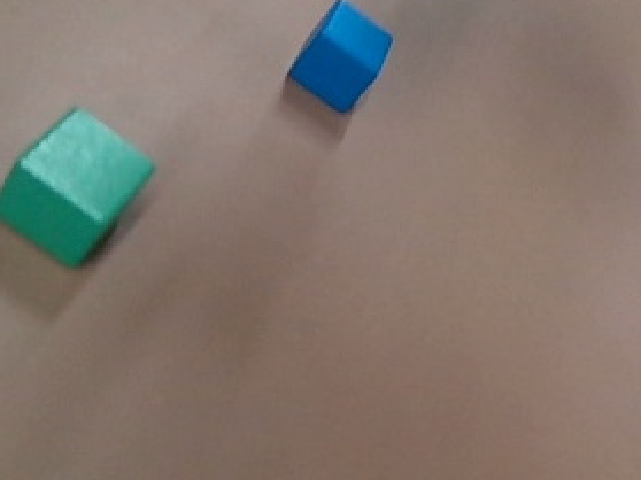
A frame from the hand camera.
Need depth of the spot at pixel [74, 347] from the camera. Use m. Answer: 0.462 m from the camera.
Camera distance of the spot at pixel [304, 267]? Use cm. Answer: Estimated at 56.4 cm.
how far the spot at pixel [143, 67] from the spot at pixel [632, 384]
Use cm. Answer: Best guess: 42.6 cm.
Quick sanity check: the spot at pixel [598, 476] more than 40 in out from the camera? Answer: No
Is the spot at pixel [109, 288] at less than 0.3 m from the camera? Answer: No
